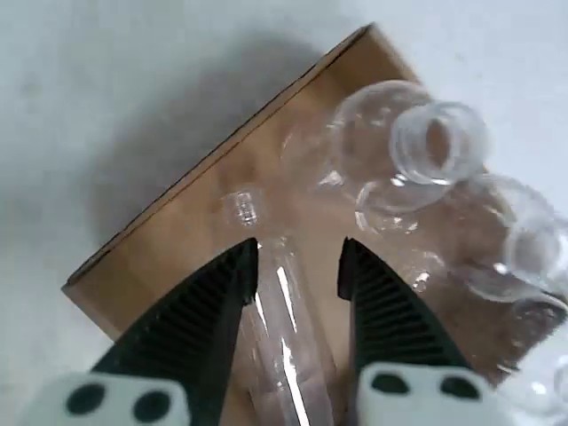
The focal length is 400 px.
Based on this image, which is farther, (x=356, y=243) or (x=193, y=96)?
(x=193, y=96)

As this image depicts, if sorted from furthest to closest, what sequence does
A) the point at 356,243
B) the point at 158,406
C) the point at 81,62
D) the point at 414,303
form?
the point at 81,62
the point at 356,243
the point at 414,303
the point at 158,406

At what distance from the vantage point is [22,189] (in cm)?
19.1

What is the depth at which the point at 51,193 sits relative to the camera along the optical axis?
193mm

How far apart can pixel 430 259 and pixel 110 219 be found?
0.168 m

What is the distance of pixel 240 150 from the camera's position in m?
0.198

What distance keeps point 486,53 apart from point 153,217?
0.195 meters

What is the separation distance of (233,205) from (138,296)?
0.203 ft

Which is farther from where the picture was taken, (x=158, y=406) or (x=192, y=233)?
(x=192, y=233)

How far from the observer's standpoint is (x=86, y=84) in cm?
19.2

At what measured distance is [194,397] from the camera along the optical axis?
79 mm

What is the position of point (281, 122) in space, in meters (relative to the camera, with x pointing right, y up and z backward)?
(-0.005, 0.046, -0.200)

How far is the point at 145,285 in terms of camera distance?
7.75 inches

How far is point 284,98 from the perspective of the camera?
188 millimetres

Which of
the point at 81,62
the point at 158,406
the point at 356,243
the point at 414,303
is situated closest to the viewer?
the point at 158,406

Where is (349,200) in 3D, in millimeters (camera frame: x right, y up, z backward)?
(30, 7, -209)

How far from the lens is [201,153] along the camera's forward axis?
0.660 feet

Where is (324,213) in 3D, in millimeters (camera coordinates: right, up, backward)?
(17, 0, -208)

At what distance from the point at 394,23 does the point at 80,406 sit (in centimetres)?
21.3

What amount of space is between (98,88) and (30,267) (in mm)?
93

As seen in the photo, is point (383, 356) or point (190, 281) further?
point (190, 281)

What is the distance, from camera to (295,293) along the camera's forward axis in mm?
207

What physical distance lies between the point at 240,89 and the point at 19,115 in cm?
10.4
